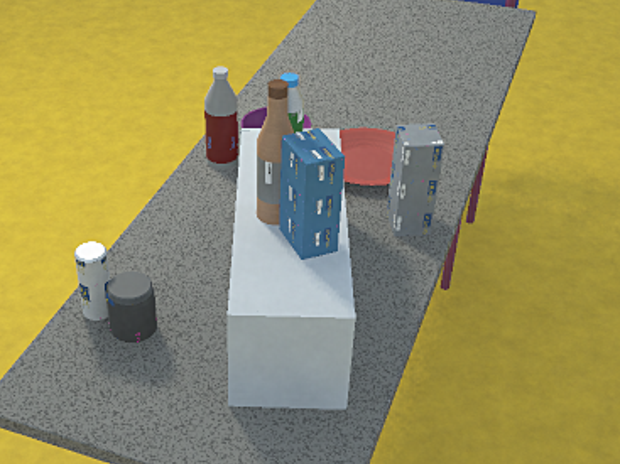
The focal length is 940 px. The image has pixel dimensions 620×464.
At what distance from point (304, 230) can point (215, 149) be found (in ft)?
1.978

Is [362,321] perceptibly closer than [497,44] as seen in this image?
Yes

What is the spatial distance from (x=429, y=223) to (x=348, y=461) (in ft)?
1.922

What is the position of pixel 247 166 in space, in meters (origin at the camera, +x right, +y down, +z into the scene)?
(-0.109, -0.114, 1.630)

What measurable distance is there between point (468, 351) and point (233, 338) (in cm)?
151.3

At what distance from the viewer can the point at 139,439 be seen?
53.29 inches

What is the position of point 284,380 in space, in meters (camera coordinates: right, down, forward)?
(-0.037, 0.221, 1.387)

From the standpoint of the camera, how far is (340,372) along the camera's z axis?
4.522 ft

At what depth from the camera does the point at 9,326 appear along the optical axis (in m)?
2.719

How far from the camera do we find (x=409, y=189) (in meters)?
1.734

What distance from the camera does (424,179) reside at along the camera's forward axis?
1.725m

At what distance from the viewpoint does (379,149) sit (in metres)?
2.042

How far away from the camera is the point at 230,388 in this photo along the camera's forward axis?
4.581 ft

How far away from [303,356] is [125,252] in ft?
1.678

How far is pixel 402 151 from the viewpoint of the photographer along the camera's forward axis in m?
1.697
